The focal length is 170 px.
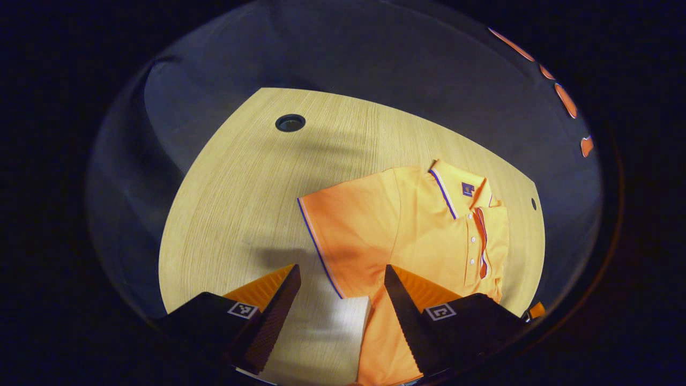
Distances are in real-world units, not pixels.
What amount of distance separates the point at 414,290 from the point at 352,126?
312 millimetres

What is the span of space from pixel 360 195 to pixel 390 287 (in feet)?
0.50

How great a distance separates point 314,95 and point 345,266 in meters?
0.40

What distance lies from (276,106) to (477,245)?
0.51 m

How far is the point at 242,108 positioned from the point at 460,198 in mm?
511

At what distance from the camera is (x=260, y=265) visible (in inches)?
7.36

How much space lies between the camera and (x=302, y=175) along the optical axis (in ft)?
0.81

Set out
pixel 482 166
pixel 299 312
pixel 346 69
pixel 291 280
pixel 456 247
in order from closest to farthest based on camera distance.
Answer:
pixel 291 280 < pixel 299 312 < pixel 456 247 < pixel 346 69 < pixel 482 166

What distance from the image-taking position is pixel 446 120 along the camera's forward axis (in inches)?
13.22

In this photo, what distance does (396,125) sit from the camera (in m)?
0.33

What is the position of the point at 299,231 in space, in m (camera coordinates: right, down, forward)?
(-0.057, 0.052, 0.214)

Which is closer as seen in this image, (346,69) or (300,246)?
(300,246)

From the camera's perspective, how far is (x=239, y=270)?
0.584ft

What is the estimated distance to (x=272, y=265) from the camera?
0.19 m

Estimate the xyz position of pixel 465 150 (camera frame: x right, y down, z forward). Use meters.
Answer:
(0.315, -0.133, 0.342)

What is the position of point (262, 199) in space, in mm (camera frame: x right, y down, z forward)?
(-113, 5, 223)

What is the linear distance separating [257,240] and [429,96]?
1.481 feet

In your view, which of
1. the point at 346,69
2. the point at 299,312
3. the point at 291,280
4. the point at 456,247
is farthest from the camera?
the point at 346,69

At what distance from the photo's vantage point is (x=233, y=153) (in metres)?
0.25

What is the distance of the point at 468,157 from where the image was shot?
1.093 ft

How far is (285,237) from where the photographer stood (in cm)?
20.8

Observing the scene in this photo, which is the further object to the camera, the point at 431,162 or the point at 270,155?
the point at 431,162

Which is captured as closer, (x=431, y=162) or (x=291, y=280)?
(x=291, y=280)
